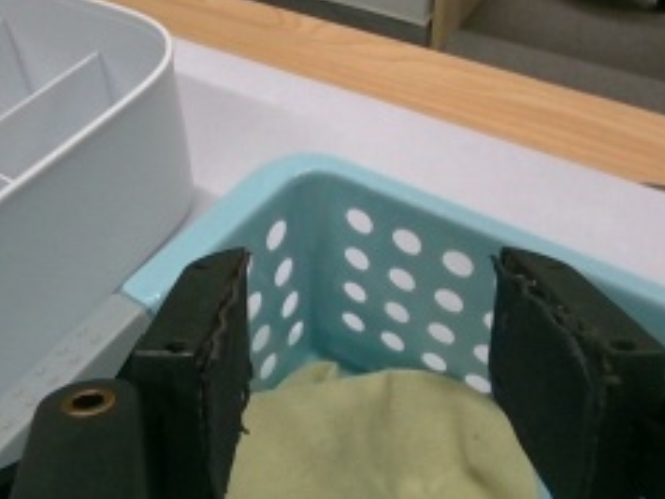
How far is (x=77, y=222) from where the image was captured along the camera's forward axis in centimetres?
20.0

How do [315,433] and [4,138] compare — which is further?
[4,138]

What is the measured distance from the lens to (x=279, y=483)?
16.0 centimetres

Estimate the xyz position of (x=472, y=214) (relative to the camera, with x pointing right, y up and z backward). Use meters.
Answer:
(0.036, 0.009, -0.156)

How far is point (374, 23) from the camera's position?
1491 millimetres

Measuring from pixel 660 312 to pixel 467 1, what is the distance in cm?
154.6

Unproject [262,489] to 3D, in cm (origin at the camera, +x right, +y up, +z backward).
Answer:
(-1.8, -6.3, -15.9)

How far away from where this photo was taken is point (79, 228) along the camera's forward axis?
20.2 centimetres

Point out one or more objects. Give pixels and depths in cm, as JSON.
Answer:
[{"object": "yellow sock", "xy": [383, 486], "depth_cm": 16.9}]

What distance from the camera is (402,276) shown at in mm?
176

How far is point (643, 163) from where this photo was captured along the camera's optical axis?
0.32 m

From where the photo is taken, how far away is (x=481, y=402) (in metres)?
0.18

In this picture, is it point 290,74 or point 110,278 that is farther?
point 290,74

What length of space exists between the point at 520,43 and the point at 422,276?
1.48 meters

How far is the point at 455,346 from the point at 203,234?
82 mm

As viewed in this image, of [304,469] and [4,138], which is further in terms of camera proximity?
[4,138]

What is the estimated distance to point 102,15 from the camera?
245 millimetres

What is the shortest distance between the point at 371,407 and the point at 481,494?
0.04 metres
